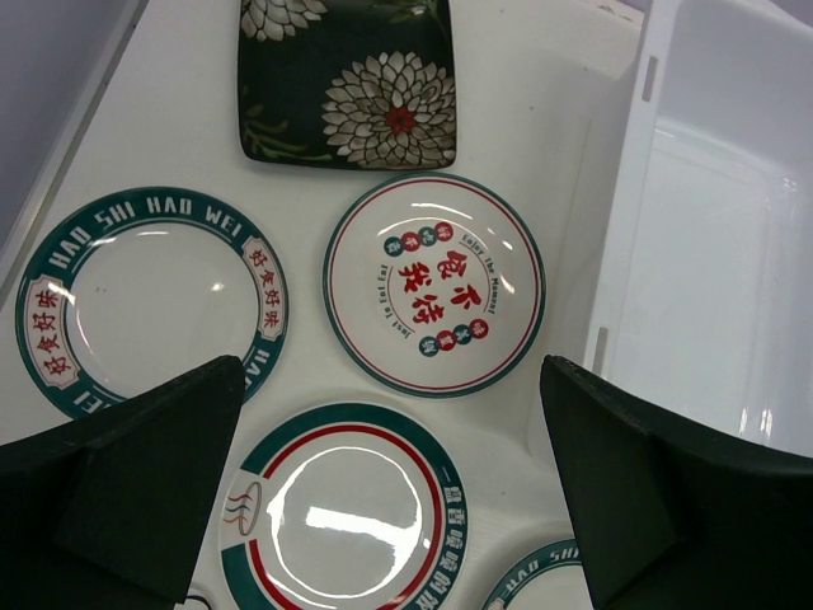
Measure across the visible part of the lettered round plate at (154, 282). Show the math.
Physical size ≈ 19.8 cm
Edges: (15, 313), (284, 283)
Apparent size = √((284 − 15)² + (313 − 283)²) = 271 px
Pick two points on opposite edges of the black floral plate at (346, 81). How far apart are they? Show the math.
Physical size ≈ 19.5 cm
Edges: (238, 85), (454, 85)
Apparent size = 454 − 238 = 216 px
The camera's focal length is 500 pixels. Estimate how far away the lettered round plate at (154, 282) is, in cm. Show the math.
Distance = focal length × physical size ÷ apparent size = 500 × 19.8 ÷ 271 = 36.5 cm
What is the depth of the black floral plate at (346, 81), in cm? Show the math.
Distance = focal length × physical size ÷ apparent size = 500 × 19.5 ÷ 216 = 45.1 cm
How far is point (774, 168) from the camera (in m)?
0.53
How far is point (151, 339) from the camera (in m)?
0.39
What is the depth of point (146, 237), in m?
0.40
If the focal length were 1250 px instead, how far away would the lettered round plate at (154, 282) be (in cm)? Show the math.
Distance = focal length × physical size ÷ apparent size = 1250 × 19.8 ÷ 271 = 91.3 cm
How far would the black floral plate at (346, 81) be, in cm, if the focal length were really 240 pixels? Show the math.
Distance = focal length × physical size ÷ apparent size = 240 × 19.5 ÷ 216 = 21.7 cm
